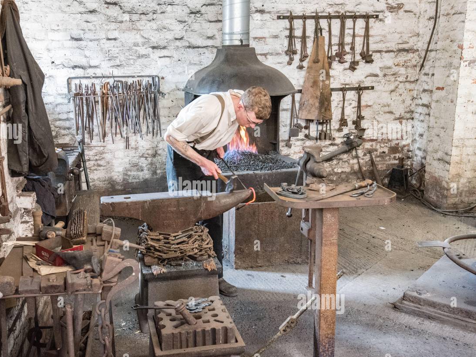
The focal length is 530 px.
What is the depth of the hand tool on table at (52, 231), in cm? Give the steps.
Endpoints: (39, 234), (64, 229)
Actual size ~ 13.3 cm
Apparent size = sqrt((64 - 39)**2 + (234 - 229)**2) = 25 px
Distance from the camera = focal length * actual size / apparent size = 530 * 13.3 / 25 = 282.0 cm
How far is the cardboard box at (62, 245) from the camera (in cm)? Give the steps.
Endpoints: (35, 249), (83, 249)
Actual size ~ 24.0 cm
Apparent size = 83 - 35 = 48 px
Distance from the camera = focal length * actual size / apparent size = 530 * 24.0 / 48 = 265.0 cm
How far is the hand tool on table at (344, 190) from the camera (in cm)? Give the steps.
Endpoints: (312, 201), (372, 181)
Actual size ~ 36.3 cm
Apparent size = sqrt((372 - 312)**2 + (201 - 181)**2) = 63 px
Distance from the camera = focal length * actual size / apparent size = 530 * 36.3 / 63 = 305.4 cm
